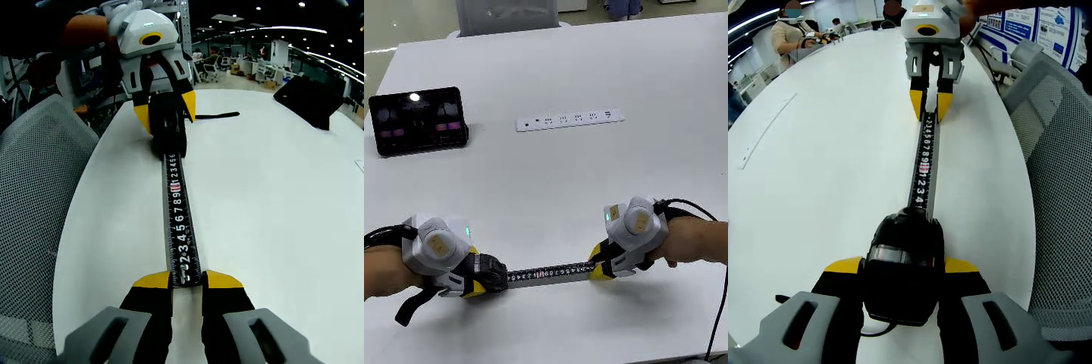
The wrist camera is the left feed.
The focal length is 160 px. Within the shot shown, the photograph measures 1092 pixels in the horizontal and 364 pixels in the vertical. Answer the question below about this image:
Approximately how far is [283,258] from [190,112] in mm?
221

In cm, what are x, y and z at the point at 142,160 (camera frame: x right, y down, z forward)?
(-5.9, -3.2, 23.8)

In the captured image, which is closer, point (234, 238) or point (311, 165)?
point (234, 238)

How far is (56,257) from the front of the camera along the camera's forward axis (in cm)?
13.4

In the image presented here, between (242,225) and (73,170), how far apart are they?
0.30 m

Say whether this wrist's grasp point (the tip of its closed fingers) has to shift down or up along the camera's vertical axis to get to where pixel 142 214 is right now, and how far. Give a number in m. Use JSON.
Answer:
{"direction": "up", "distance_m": 0.034}

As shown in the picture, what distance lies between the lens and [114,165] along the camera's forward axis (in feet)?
0.79

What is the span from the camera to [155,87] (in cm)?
97.4

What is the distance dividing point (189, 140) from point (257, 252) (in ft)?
0.66

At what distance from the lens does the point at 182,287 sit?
10.8 cm

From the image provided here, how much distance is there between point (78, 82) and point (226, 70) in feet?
12.95

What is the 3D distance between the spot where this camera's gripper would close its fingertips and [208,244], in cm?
2.8

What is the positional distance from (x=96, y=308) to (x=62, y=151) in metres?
0.28

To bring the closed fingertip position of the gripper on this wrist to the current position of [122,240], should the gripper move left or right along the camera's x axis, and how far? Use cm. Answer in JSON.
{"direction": "left", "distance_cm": 7.1}

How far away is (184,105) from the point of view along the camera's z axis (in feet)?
0.71

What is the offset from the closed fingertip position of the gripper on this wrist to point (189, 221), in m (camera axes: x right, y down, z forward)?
(-0.002, -0.033, 0.025)

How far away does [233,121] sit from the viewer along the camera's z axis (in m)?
0.30

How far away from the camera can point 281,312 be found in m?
0.09

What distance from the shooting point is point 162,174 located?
20.8cm

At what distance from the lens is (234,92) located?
0.46 metres

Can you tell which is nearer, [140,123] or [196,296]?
[196,296]

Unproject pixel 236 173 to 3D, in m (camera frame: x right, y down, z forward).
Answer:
(0.071, -0.012, 0.202)

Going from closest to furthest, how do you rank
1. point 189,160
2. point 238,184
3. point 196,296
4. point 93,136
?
point 196,296 → point 238,184 → point 189,160 → point 93,136

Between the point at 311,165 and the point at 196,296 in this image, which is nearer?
the point at 196,296

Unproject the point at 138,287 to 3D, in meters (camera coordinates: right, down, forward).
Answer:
(-0.025, 0.060, 0.075)

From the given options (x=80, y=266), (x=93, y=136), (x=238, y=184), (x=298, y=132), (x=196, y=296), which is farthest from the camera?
(x=93, y=136)

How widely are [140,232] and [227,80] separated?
14.224 feet
